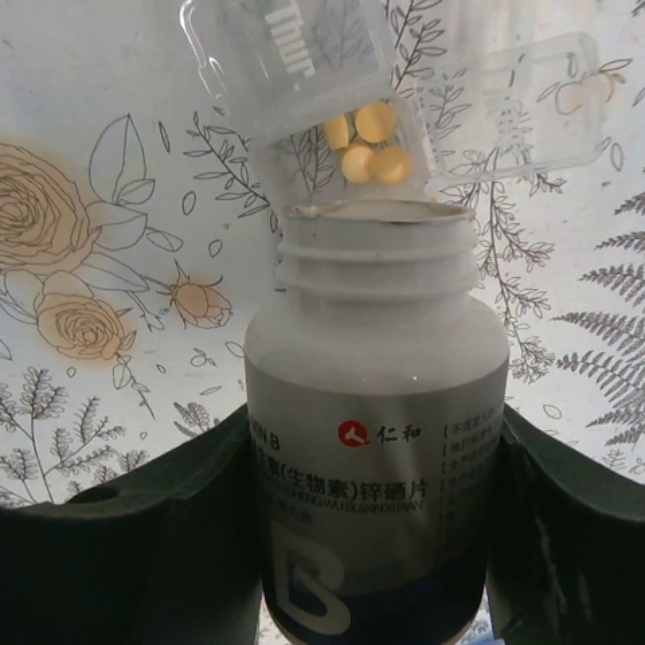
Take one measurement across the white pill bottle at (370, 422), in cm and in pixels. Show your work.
Physical span: about 4.5 cm
Edge pixels: (251, 422), (500, 422)
Span in the image = 500 - 251 = 249 px
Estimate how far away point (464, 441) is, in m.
0.089
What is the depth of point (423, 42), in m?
0.132
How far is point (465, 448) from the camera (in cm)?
8.9
